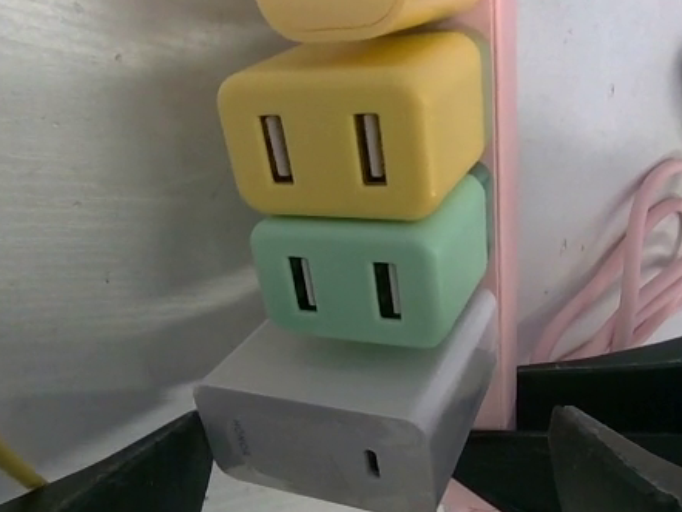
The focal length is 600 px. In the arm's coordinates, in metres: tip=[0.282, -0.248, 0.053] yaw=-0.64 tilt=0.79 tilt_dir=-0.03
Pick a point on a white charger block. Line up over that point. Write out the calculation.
White charger block: at (355, 424)
Spot straight below the gripper: (382, 417)
Offset right in the image ~ -0.019 m
Offset up in the image ~ 0.016 m
Image right, in the arm's axes = (cos(yaw), sin(yaw)) = (cos(-0.64), sin(-0.64)) = (0.802, -0.597)
Image up, in the arm's axes = (-sin(yaw), cos(yaw)) = (0.597, 0.802)
Move = offset right * image right + offset up * image up = -0.019 * (0.802, -0.597) + 0.016 * (0.597, 0.802) = (-0.006, 0.024) m
Target = tip + move = (0.282, -0.248) + (-0.006, 0.024) = (0.276, -0.224) m
Length of the move = sqrt((-0.006)**2 + 0.024**2) = 0.025 m
Already lined up (within 0.02 m)? 0.025 >= 0.02, so no
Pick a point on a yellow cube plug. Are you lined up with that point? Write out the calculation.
Yellow cube plug: at (338, 128)
Spot straight below the gripper: (382, 417)
Offset right in the image ~ -0.019 m
Offset up in the image ~ 0.071 m
Image right, in the arm's axes = (cos(yaw), sin(yaw)) = (cos(-0.64), sin(-0.64)) = (0.802, -0.597)
Image up, in the arm's axes = (-sin(yaw), cos(yaw)) = (0.597, 0.802)
Move = offset right * image right + offset up * image up = -0.019 * (0.802, -0.597) + 0.071 * (0.597, 0.802) = (0.027, 0.068) m
Target = tip + move = (0.282, -0.248) + (0.027, 0.068) = (0.309, -0.180) m
Length of the move = sqrt(0.027**2 + 0.068**2) = 0.073 m
Lined up (within 0.02 m)? 0.073 >= 0.02, so no
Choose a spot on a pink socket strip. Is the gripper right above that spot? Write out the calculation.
Pink socket strip: at (492, 19)
Spot straight below the gripper: (382, 417)
Offset right in the image ~ 0.022 m
Offset up in the image ~ 0.089 m
Image right, in the arm's axes = (cos(yaw), sin(yaw)) = (cos(-0.64), sin(-0.64)) = (0.802, -0.597)
Image up, in the arm's axes = (-sin(yaw), cos(yaw)) = (0.597, 0.802)
Move = offset right * image right + offset up * image up = 0.022 * (0.802, -0.597) + 0.089 * (0.597, 0.802) = (0.071, 0.058) m
Target = tip + move = (0.282, -0.248) + (0.071, 0.058) = (0.353, -0.190) m
Length of the move = sqrt(0.071**2 + 0.058**2) = 0.092 m
Lined up (within 0.02 m)? 0.092 >= 0.02, so no
